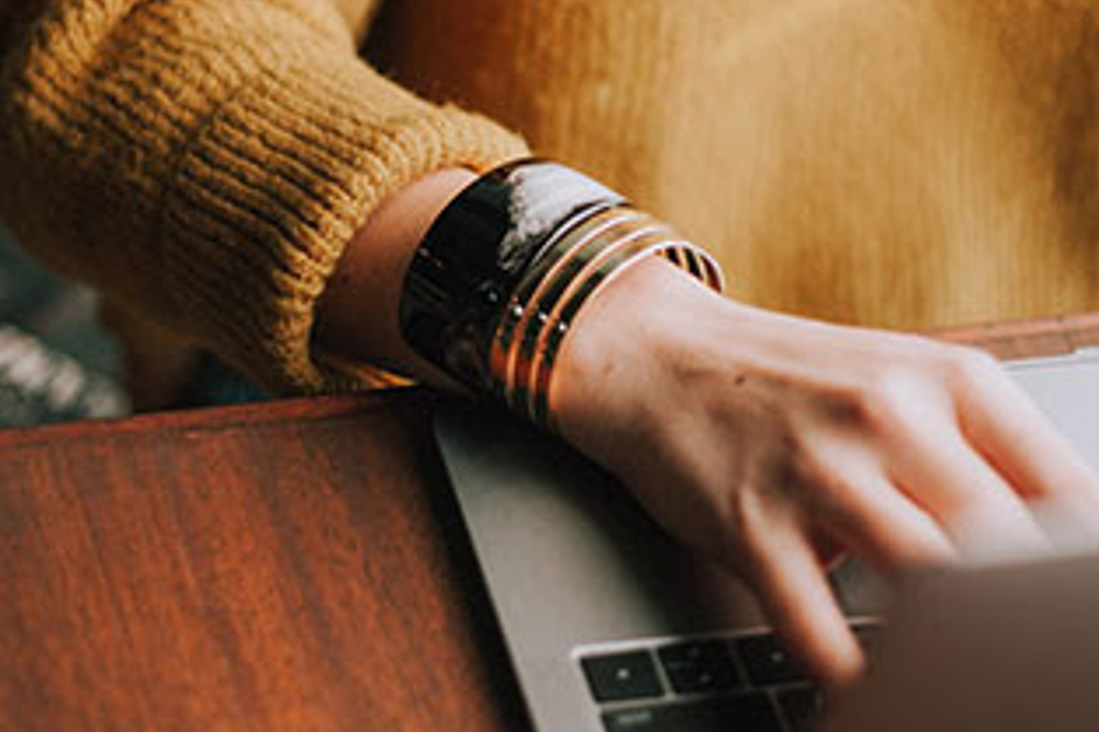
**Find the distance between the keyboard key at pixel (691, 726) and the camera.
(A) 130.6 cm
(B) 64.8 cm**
(B)

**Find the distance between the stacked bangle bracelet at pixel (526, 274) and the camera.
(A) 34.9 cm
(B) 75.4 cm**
(B)

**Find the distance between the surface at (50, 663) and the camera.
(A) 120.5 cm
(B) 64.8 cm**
(B)

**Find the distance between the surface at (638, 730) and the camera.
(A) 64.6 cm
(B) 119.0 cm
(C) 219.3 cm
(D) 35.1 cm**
(A)

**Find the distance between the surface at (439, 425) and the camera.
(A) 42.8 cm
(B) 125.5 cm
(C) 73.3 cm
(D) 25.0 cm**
(C)

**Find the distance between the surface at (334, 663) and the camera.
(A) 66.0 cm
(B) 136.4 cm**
(A)

